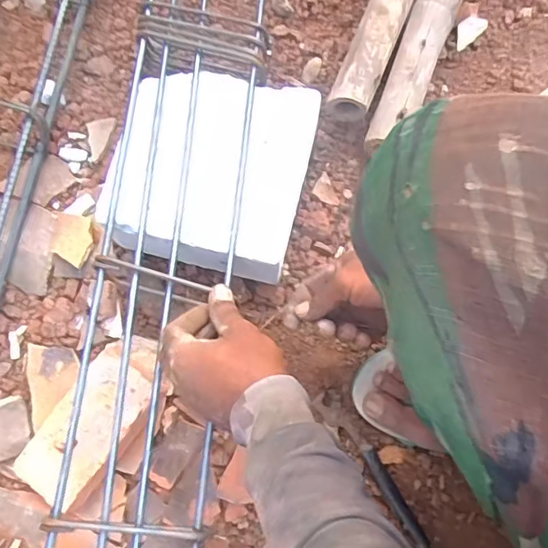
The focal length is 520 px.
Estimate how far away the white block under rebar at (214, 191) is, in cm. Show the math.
Endpoints: (229, 75), (183, 262)
True size ≈ 22.0 cm
Size in the image = √((229 - 183)² + (262 - 75)²) = 193 px
Distance from the camera = focal length · true size / size in the image = 520 · 22.0 / 193 = 59.3 cm
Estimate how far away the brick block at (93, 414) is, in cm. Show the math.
Endpoints: (156, 342), (36, 493)
True size ≈ 21.1 cm
Size in the image = √((156 - 36)² + (493 - 342)²) = 193 px
Distance from the camera = focal length · true size / size in the image = 520 · 21.1 / 193 = 56.8 cm
